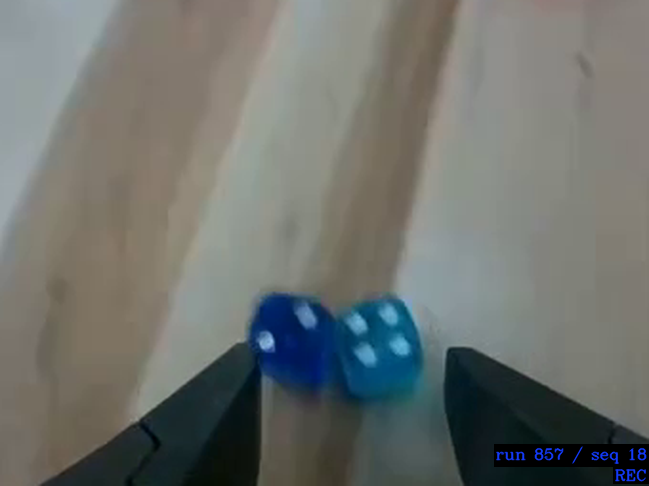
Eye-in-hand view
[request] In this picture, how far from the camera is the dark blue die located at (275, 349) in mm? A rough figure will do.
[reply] 107
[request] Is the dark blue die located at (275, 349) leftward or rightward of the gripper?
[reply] left
